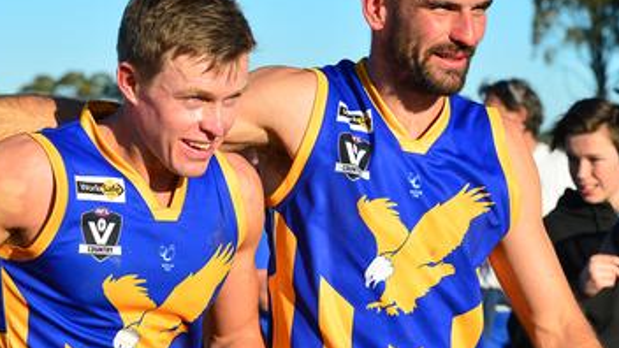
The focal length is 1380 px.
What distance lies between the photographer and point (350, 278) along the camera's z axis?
3812 mm

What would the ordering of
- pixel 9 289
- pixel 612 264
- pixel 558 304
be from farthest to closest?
pixel 612 264, pixel 558 304, pixel 9 289

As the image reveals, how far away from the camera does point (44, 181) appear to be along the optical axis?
3.29 meters

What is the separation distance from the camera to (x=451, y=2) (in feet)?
12.8

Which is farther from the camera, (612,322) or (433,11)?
(612,322)

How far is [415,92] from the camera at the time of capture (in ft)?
13.0

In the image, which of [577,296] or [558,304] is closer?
[558,304]

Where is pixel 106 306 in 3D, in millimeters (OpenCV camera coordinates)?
(-504, 329, 3400)

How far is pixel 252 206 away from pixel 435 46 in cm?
70

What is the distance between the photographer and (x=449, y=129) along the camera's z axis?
4.01 meters

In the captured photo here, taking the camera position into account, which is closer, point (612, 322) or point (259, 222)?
point (259, 222)

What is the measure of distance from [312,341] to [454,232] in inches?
19.7

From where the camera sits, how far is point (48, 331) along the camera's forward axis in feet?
11.1

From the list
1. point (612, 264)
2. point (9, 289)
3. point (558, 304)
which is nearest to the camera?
point (9, 289)

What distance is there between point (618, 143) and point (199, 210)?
279cm

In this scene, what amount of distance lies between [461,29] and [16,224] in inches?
54.7

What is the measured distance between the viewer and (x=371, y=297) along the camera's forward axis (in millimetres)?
3807

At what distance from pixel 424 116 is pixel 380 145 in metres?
0.20

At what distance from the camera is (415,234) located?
384 cm

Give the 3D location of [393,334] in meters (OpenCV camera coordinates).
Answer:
(0.23, 0.44, 3.81)

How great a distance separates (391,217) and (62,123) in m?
0.97

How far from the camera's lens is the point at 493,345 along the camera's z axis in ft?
25.3

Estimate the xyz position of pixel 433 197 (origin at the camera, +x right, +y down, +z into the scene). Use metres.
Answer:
(0.34, 0.07, 3.88)
